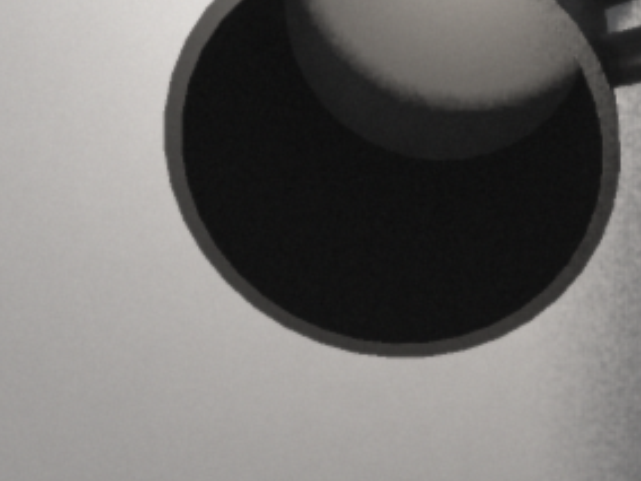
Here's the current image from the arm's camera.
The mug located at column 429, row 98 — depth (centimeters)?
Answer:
31 cm, roughly.
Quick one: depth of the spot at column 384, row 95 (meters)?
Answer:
It's roughly 0.31 m from the lens.
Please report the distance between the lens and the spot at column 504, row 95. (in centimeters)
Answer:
I'd estimate 31 cm.
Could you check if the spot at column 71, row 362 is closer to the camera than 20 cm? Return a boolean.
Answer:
False
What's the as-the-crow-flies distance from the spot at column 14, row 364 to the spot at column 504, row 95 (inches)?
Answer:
Around 6 in.
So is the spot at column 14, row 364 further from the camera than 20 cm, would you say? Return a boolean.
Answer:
True
